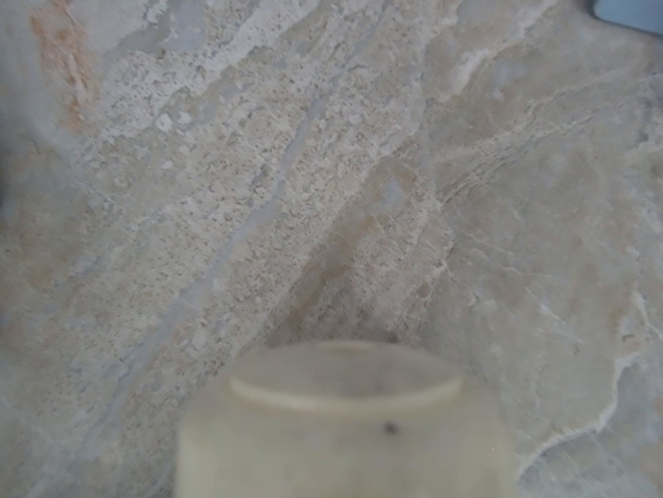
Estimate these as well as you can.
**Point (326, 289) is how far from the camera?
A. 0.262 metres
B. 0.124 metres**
B

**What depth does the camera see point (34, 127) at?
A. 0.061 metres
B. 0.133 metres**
B

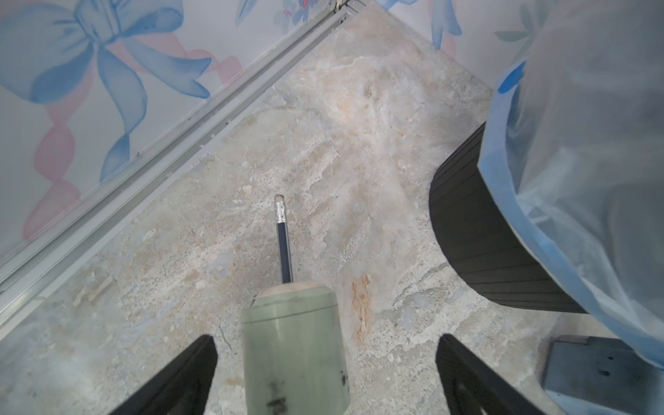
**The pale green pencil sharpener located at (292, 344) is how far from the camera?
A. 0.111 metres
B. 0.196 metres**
A

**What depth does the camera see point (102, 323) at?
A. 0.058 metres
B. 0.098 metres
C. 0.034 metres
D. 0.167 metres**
D

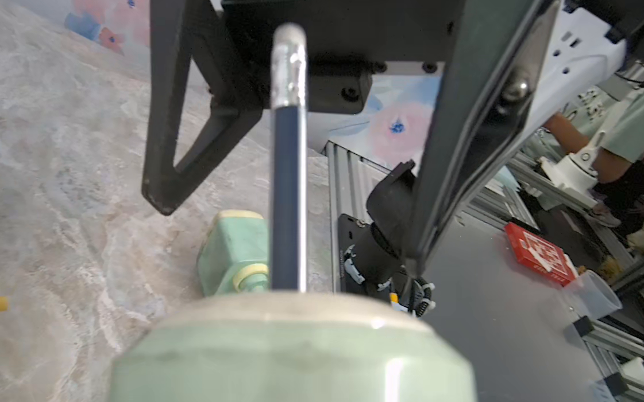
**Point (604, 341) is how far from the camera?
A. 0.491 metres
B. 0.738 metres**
B

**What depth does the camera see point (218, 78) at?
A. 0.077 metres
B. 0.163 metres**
B

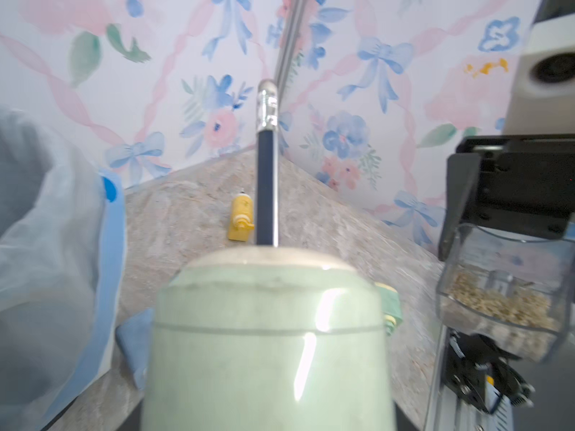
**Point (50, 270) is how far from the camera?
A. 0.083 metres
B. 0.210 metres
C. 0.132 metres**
C

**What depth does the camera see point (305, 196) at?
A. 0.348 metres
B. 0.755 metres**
B

